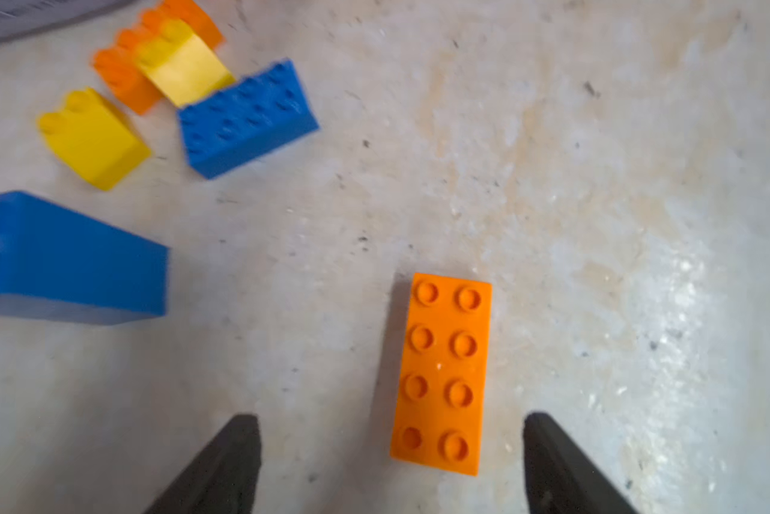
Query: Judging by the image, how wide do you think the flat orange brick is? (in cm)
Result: 3.1 centimetres
